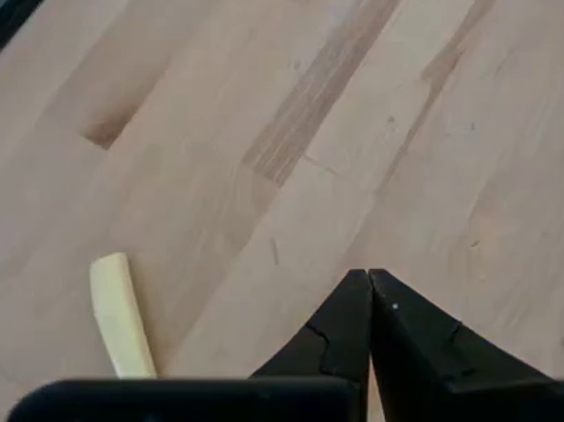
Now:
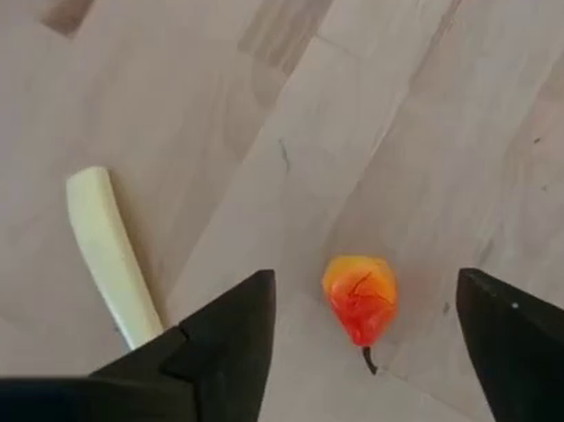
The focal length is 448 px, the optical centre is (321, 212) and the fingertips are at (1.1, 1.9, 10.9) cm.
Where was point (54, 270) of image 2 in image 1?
[68, 340]
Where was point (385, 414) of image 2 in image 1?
out of view
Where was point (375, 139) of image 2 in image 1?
[347, 240]
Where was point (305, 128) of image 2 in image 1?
[292, 229]
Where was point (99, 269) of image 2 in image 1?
[112, 339]
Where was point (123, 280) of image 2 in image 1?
[132, 349]
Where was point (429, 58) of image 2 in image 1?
[390, 178]
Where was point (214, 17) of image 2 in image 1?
[223, 139]
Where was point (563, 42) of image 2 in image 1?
[490, 171]
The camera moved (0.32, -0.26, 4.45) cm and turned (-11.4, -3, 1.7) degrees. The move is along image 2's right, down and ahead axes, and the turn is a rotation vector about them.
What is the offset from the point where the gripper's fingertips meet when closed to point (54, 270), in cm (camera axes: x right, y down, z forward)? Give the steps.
Same point in image 1: (68, 340)
Lens distortion: small
Corrected for the turn = (68, 340) rotated by (11.4, 3, -1.7) degrees = (109, 252)
Shift in x = 109 - 54 = 55 px
Pixels from centre = 109 - 321 = -212 px
Depth = (focal length · move right - pixels from centre · move ahead) / shift = (448 · 0.32 - (-212) · 4.45) / 55 = (143.36 - (-943.4)) / 55 = 1086.76 / 55 = 19.8 cm
Right of the camera = (x - centre x) · depth / focal length = (54 - 321) · 19.8 / 448 = -11.8 cm
Down from the camera = (y - centre y) · depth / focal length = (270 - 212) · 19.8 / 448 = 2.6 cm
From the fingertips = (right, down, depth) - fingertips = (-11.8, 2.6, 19.8) - (1.1, 1.9, 10.9) = (-12.9, 0.7, 8.9) cm
If I closed now, would that point be between the fingertips? no
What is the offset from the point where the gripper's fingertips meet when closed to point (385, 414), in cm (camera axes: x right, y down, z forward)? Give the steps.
Same point in image 1: out of view, so can't triangulate
Depth by eye ≈ 18.5 cm
Right of the camera = (x - centre x) · depth / focal length = (385 - 321) · 18.5 / 448 = 2.6 cm
Down from the camera = (y - centre y) · depth / focal length = (414 - 212) · 18.5 / 448 = 8.3 cm
From the fingertips = (right, down, depth) - fingertips = (2.6, 8.3, 18.5) - (1.1, 1.9, 10.9) = (1.5, 6.4, 7.6) cm
If I closed now, would that point be between the fingertips? no
